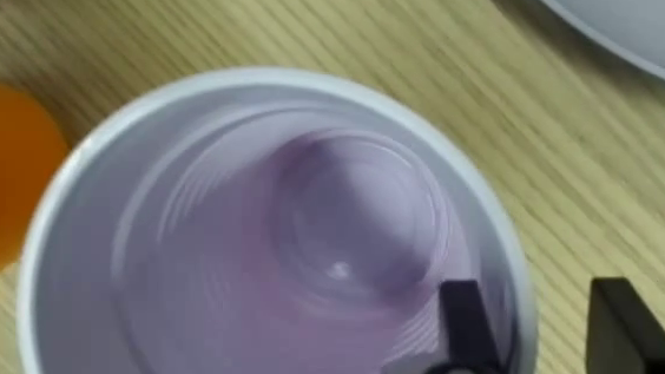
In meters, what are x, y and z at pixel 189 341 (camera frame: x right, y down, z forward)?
(-0.034, 0.037, 0.204)

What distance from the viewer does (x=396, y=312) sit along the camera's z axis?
0.832 feet

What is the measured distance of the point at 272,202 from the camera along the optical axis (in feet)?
0.798

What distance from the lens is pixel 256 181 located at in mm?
230

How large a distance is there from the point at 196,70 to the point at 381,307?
9.2cm

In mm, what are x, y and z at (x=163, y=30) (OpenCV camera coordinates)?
(-51, -47, 272)

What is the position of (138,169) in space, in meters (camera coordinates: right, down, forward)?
(-0.038, -0.003, 0.175)

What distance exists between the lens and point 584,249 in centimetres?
25.7

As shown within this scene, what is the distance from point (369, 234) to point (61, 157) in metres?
0.099

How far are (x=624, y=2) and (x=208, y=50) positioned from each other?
12.3cm

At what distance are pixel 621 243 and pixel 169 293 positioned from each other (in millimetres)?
136

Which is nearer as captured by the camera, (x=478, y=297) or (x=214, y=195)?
(x=478, y=297)

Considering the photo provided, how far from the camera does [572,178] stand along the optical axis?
0.838 feet

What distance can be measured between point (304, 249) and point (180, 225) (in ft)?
0.196

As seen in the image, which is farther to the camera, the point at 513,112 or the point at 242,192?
the point at 513,112

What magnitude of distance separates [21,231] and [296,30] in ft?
0.322

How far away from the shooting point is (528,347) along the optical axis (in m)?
0.144

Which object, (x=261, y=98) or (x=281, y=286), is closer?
(x=261, y=98)

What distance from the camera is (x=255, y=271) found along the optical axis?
235 millimetres

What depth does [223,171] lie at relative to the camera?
21.1cm

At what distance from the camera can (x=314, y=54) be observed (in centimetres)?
26.5

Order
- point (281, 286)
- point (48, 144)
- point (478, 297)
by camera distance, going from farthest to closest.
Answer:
1. point (48, 144)
2. point (281, 286)
3. point (478, 297)

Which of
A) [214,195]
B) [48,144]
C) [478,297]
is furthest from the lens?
[48,144]
